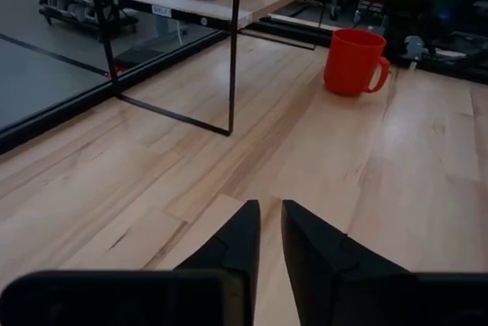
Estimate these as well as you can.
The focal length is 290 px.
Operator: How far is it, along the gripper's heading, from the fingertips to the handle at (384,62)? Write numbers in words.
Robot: Thirty-nine centimetres
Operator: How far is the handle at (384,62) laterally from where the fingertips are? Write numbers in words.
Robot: Right: twenty centimetres
